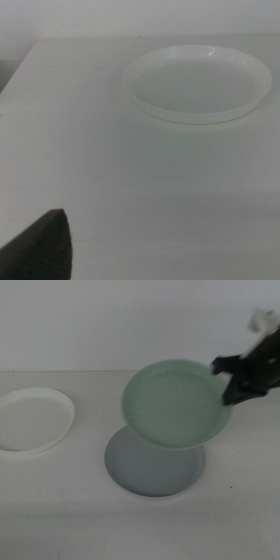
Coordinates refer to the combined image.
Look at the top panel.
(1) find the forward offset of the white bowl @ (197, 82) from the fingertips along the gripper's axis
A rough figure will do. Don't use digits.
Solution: Three hundred sixty-two millimetres.
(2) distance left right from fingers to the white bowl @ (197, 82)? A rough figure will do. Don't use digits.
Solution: Right: thirty-four millimetres.
